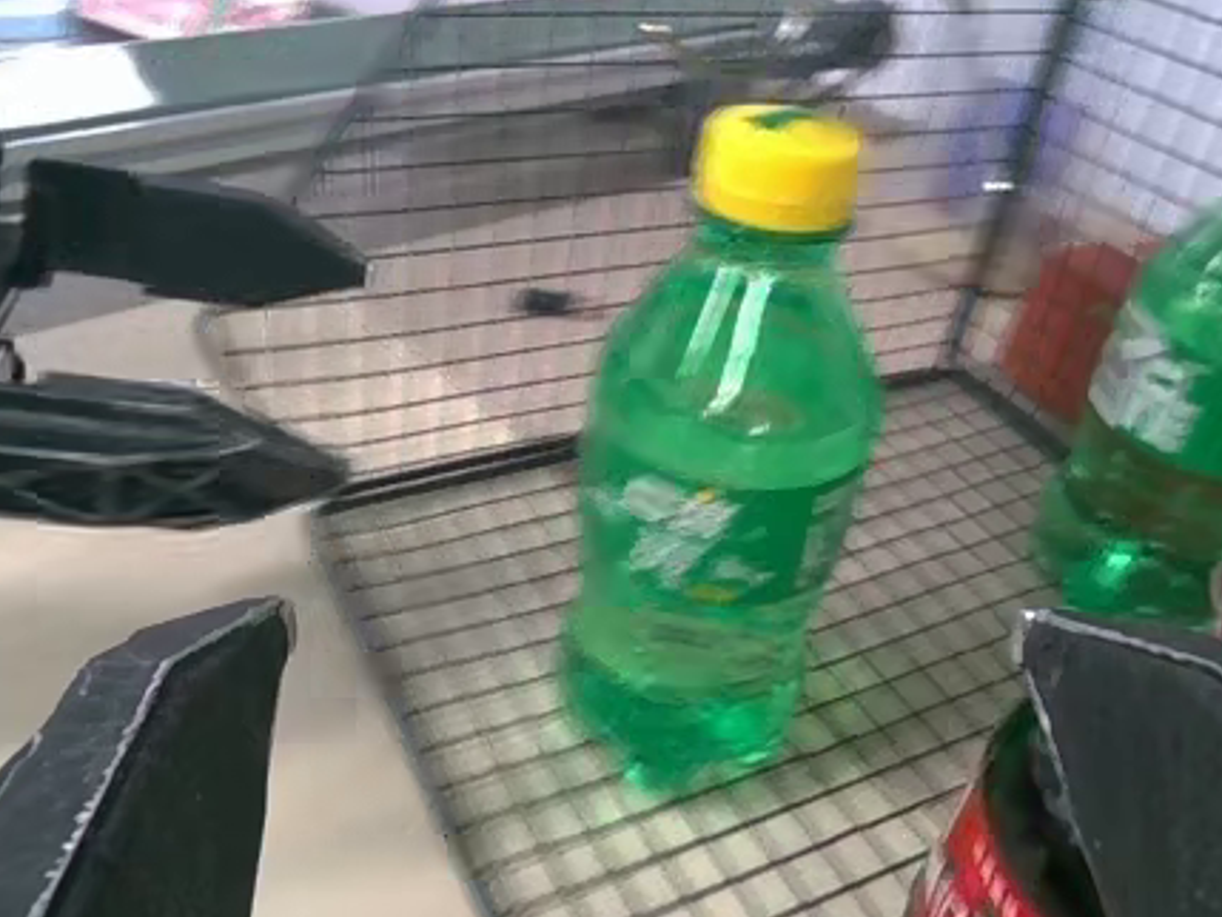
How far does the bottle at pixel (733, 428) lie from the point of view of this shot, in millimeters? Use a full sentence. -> The range from the camera to the bottle at pixel (733, 428) is 218 millimeters.
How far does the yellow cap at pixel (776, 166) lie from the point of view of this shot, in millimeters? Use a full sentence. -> The range from the camera to the yellow cap at pixel (776, 166) is 201 millimeters.
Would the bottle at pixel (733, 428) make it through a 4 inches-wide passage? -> yes
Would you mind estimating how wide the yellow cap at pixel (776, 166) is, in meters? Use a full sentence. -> The width of the yellow cap at pixel (776, 166) is 0.030 meters.
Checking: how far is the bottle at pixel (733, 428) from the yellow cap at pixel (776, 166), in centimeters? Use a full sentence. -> As the crow flies, the bottle at pixel (733, 428) to the yellow cap at pixel (776, 166) is 4.9 centimeters.
